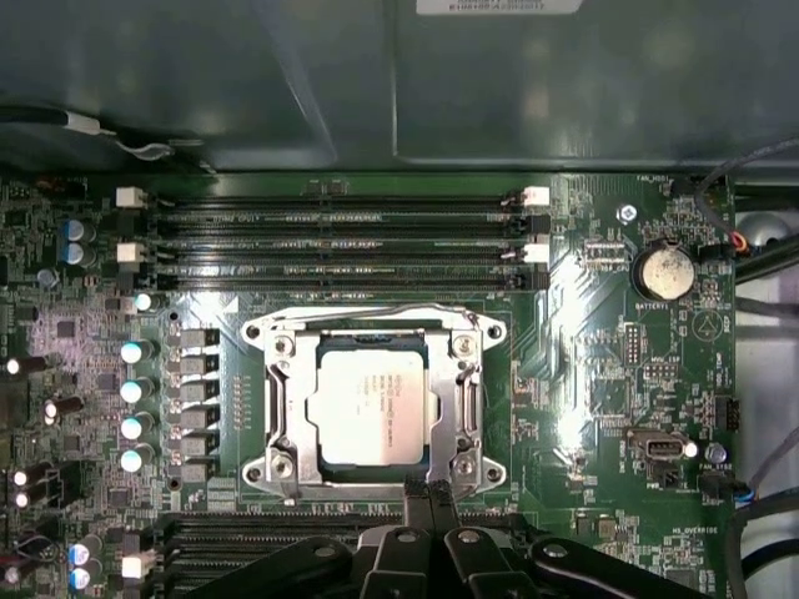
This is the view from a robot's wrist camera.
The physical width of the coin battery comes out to 2.3cm.
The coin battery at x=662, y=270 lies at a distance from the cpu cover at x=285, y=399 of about 15.3cm.
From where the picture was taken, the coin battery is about 18.8cm away.
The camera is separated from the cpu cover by 18.9cm.
